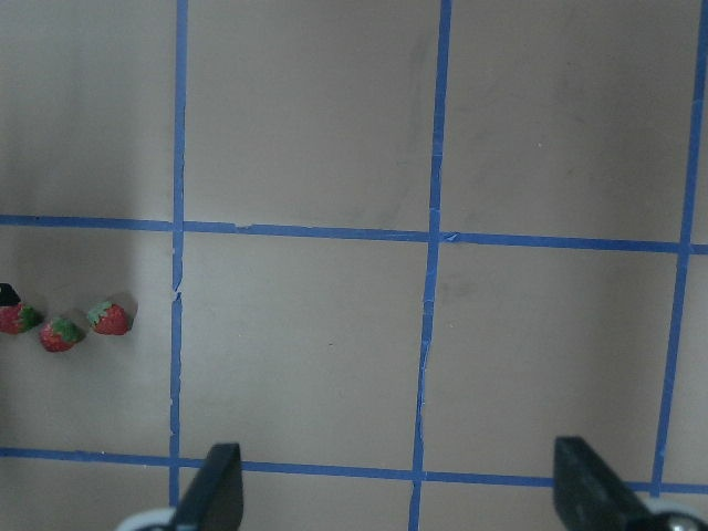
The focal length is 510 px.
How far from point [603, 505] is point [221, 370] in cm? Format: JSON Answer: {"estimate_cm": 43}
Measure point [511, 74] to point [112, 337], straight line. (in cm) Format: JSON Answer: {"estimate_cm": 45}
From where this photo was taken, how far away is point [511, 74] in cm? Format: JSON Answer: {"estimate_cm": 47}
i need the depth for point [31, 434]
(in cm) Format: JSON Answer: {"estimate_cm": 51}
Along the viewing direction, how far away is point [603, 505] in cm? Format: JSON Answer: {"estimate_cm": 12}
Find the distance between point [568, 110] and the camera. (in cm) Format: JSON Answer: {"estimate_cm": 47}
